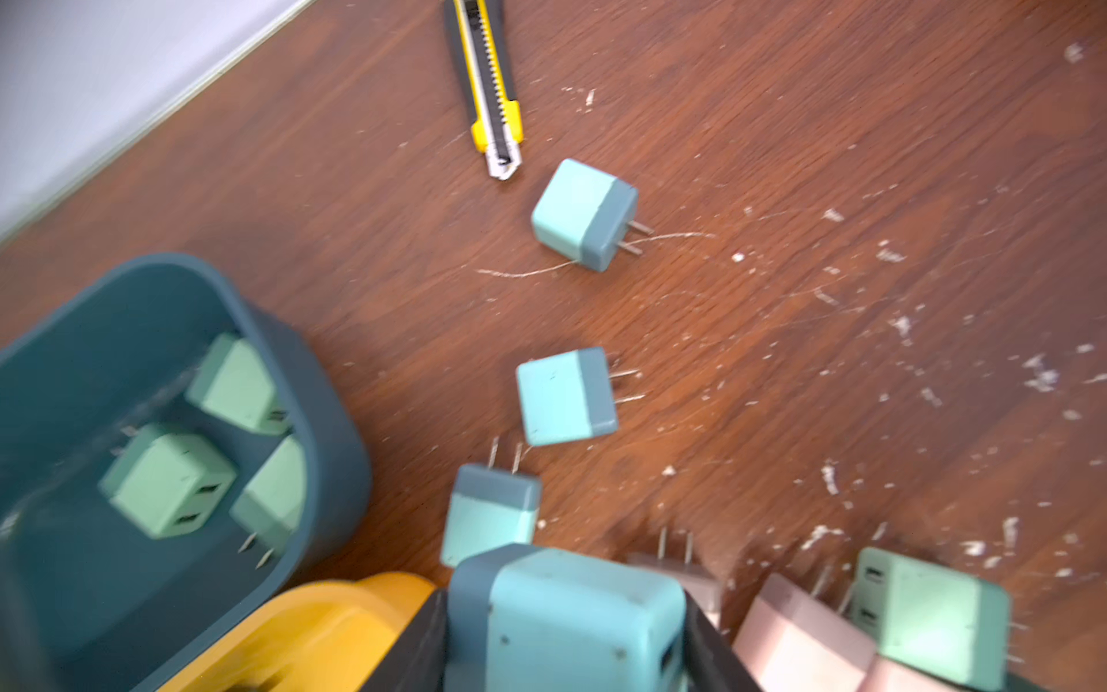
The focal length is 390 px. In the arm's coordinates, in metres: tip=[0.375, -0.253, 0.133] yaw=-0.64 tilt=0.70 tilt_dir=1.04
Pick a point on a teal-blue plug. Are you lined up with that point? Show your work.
Teal-blue plug: pixel (569, 617)
Where the gripper would land if lowered straight down: (554, 596)
Error right in the picture ~ 0.005 m
Error up in the picture ~ 0.006 m (as if seen from straight overhead; perspective puts the point's pixel below the landing spot)
Picture right, in the arm's axes = (cos(yaw), sin(yaw)) = (cos(-0.64), sin(-0.64)) = (0.802, -0.597)
Picture up, in the arm's axes = (-sin(yaw), cos(yaw)) = (0.597, 0.802)
Move = error right * picture right + error up * picture up = 0.005 * (0.802, -0.597) + 0.006 * (0.597, 0.802) = (0.008, 0.002) m
Target = tip + move = (0.375, -0.253) + (0.008, 0.002) = (0.383, -0.251) m
Length of the move = sqrt(0.008**2 + 0.002**2) = 0.008 m
Lined up (within 0.02 m)? 0.008 < 0.02, so yes
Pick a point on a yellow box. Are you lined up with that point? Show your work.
Yellow box: pixel (335, 623)
Where the gripper would land if lowered straight down: (554, 596)
Error right in the picture ~ -0.127 m
Error up in the picture ~ -0.044 m
Picture right, in the arm's axes = (cos(yaw), sin(yaw)) = (cos(-0.64), sin(-0.64)) = (0.802, -0.597)
Picture up, in the arm's axes = (-sin(yaw), cos(yaw)) = (0.597, 0.802)
Move = error right * picture right + error up * picture up = -0.127 * (0.802, -0.597) + (-0.044) * (0.597, 0.802) = (-0.128, 0.041) m
Target = tip + move = (0.375, -0.253) + (-0.128, 0.041) = (0.247, -0.212) m
Length of the move = sqrt((-0.128)**2 + 0.041**2) = 0.134 m
Lined up (within 0.02 m)? 0.134 >= 0.02, so no
